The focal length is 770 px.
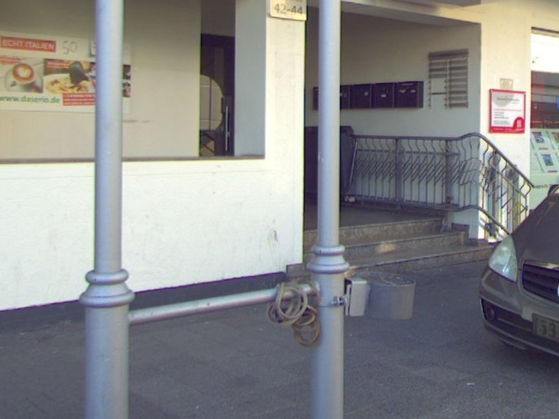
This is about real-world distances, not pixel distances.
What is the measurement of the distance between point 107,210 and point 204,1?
519 centimetres

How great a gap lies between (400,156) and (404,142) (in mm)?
259

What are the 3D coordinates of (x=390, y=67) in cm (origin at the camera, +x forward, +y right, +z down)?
(999, 147, -179)

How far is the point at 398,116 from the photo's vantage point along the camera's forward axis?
9904mm

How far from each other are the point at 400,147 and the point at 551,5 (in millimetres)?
2646

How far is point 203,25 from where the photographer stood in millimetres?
8794

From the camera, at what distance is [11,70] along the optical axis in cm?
769

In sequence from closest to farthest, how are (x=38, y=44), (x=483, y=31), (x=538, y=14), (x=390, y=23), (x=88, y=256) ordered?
(x=88, y=256), (x=38, y=44), (x=483, y=31), (x=538, y=14), (x=390, y=23)

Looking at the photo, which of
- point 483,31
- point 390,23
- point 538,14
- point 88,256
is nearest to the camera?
point 88,256

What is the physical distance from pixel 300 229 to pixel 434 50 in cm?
302

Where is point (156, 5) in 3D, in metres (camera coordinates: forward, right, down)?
(8.43, -1.33, -2.14)

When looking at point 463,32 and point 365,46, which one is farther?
point 365,46

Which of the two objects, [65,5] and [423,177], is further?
[423,177]

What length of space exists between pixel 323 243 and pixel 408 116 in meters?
2.63

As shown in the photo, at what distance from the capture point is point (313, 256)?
7.68m

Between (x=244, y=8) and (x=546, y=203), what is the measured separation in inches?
135

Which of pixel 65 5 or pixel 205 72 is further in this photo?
pixel 205 72

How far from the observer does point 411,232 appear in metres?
8.68

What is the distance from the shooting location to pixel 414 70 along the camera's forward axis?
9.64 meters

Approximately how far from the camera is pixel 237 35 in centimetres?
726

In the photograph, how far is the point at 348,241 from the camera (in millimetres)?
8131

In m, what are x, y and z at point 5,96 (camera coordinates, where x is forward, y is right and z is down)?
(7.65, -2.59, -1.05)

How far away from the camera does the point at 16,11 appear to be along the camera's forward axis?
769cm
